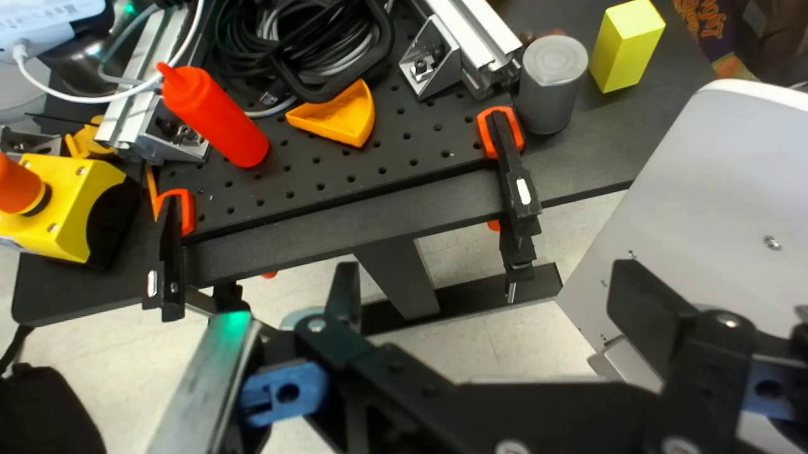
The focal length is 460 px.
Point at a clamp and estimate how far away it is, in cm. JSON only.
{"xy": [497, 125], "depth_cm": 34.8}
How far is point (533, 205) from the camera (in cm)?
31.2
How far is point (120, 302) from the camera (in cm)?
38.2
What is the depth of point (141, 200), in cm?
41.2
